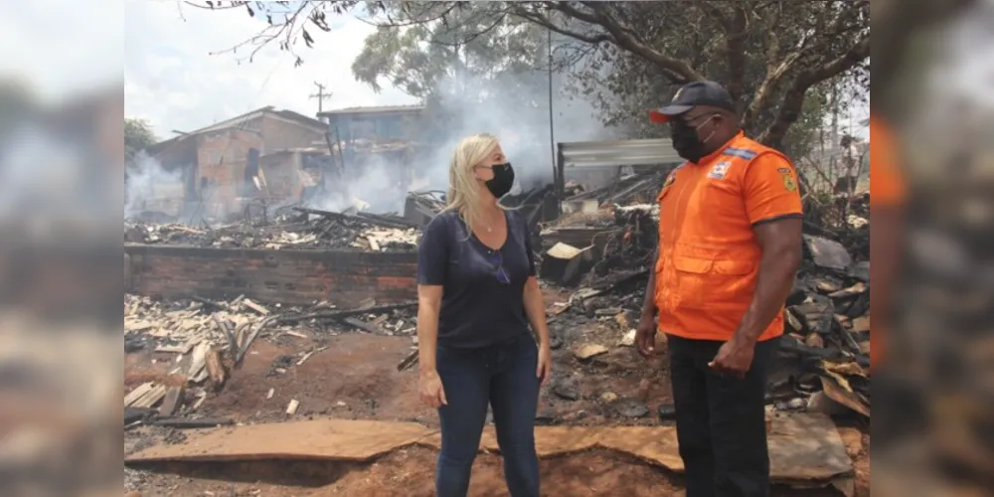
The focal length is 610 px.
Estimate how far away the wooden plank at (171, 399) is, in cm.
419.5
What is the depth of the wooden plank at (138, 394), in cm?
418.4
